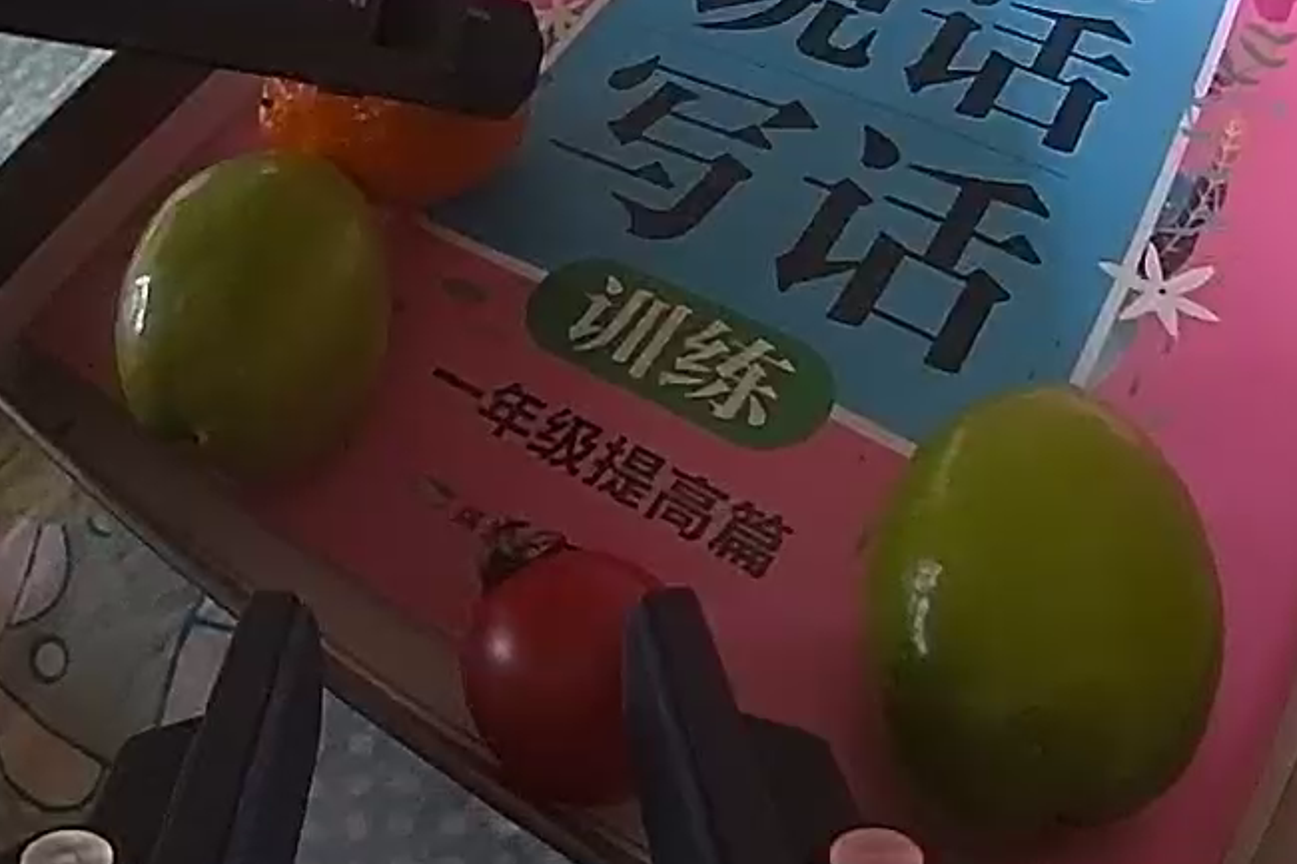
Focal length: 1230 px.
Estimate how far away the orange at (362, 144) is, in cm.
19.7
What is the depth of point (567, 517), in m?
0.173
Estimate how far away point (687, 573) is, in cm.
16.4
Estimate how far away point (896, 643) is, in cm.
12.7
